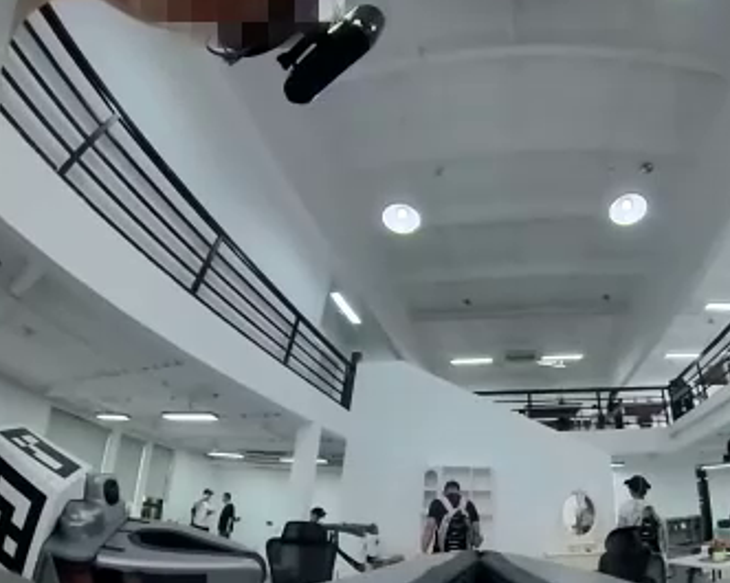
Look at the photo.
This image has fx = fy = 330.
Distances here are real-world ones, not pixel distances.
The straight-line distance between point (680, 113) and point (502, 339) is 6.61 m.
The 3D distance between point (271, 117) and point (434, 412) comes to 4.64 m.
The camera's distance to point (271, 117) comes out to 4.69 m.
Measured from the camera, point (601, 148) is 4.05 m away.
Point (434, 412) sits 4.51 m from the camera.
